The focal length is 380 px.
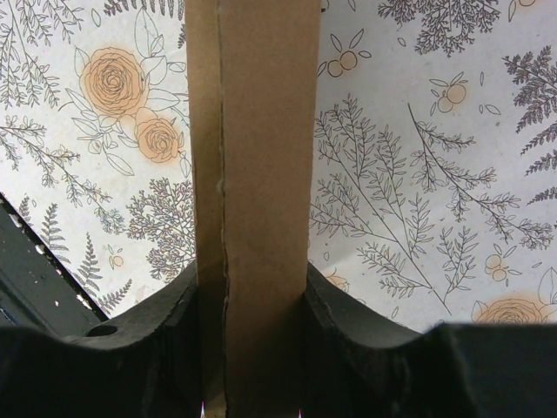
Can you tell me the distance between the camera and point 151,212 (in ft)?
0.784

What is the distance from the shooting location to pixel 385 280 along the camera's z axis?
246mm

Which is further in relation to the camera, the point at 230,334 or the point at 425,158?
the point at 425,158

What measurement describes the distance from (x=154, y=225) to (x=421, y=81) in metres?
0.180

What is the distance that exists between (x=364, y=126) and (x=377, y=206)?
0.049 meters

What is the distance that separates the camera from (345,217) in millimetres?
234

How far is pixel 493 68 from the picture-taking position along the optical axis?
0.670 ft

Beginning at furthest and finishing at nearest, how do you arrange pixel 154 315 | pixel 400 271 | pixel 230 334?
pixel 400 271, pixel 230 334, pixel 154 315

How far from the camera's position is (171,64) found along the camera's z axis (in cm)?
21.0

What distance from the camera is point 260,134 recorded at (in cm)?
8.9

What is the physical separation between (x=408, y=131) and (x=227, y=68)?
0.158 m

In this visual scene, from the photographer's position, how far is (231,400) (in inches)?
4.19

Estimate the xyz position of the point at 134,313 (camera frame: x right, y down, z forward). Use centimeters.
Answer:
(-3.3, 2.4, 8.3)

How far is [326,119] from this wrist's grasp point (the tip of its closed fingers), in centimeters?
10.5

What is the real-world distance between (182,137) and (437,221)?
161 millimetres

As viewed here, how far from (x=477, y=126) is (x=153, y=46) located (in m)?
0.186

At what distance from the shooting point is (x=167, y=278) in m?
0.253

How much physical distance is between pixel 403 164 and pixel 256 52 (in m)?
0.159

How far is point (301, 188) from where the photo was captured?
9.4cm

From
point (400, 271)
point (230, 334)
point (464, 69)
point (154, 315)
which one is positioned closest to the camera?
point (154, 315)

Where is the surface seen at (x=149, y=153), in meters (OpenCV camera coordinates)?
(-0.080, -0.034, 0.227)

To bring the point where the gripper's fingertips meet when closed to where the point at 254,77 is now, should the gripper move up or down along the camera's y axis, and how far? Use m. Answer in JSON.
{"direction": "up", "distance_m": 0.050}

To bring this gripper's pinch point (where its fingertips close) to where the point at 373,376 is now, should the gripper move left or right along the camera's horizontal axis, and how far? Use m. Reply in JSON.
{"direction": "right", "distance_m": 0.021}

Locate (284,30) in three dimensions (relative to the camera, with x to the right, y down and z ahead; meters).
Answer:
(0.001, -0.039, 0.083)

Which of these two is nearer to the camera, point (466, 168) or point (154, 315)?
point (154, 315)

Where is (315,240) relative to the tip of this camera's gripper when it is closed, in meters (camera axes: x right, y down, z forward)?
(0.034, 0.000, 0.091)

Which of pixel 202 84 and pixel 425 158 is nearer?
pixel 202 84
